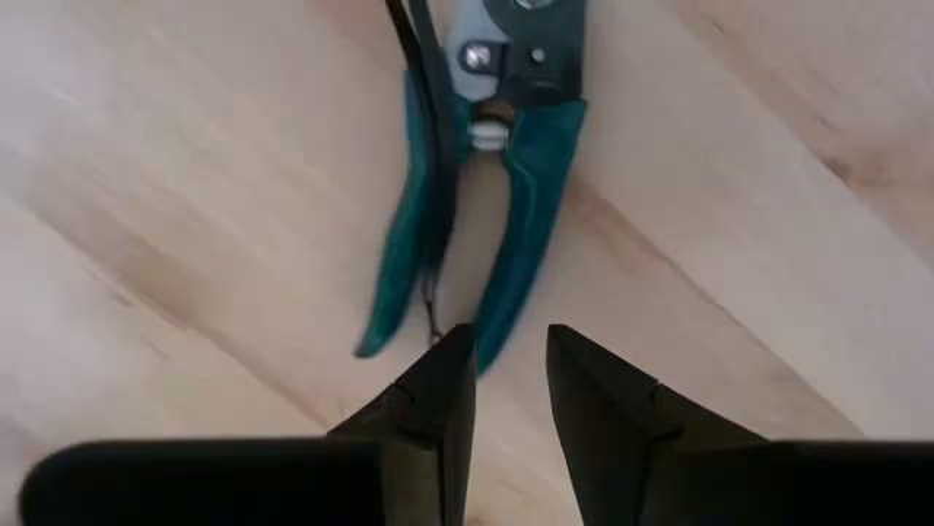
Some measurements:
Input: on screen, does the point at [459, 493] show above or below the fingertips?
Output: Below
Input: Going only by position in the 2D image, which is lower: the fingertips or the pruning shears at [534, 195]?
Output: The fingertips
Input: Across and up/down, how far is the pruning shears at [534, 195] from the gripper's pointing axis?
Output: Right: 8 mm; up: 29 mm
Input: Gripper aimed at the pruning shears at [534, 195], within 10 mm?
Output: No
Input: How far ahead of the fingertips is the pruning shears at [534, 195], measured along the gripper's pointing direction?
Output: Around 38 mm
